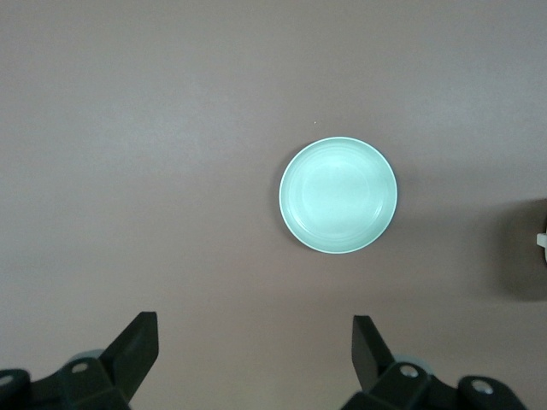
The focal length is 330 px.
Is the breadth of the pale green button smaller than 9 centimetres? (Y/N)
N
